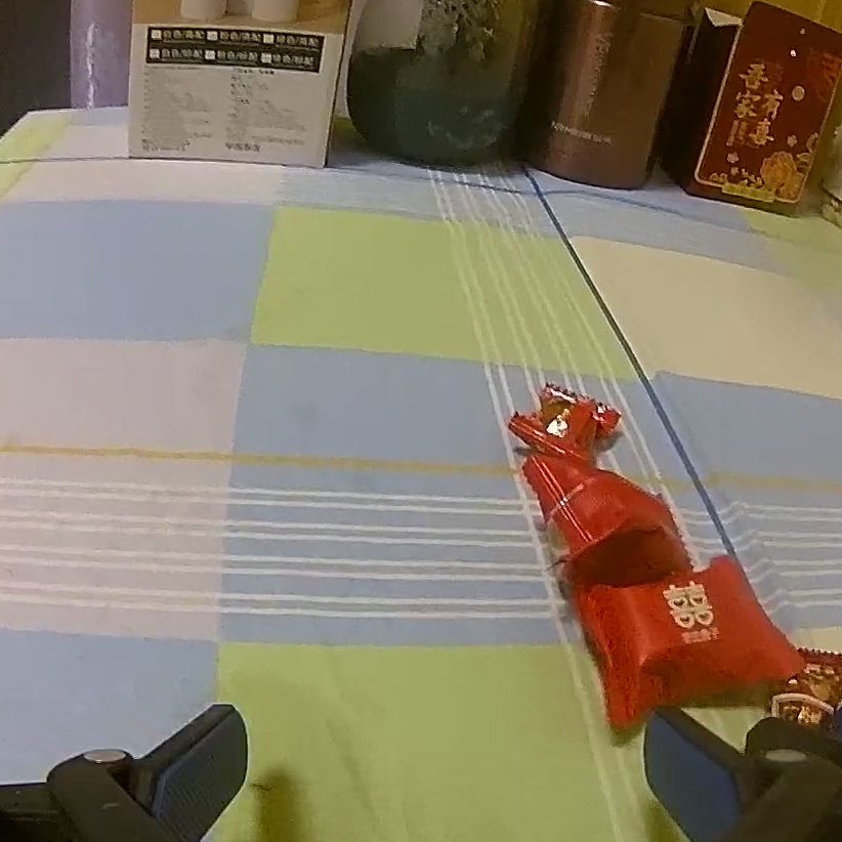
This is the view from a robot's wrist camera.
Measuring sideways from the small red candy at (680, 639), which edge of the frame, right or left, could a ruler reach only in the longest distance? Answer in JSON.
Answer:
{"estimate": "left"}
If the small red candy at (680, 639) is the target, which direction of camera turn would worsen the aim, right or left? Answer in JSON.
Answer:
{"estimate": "left"}
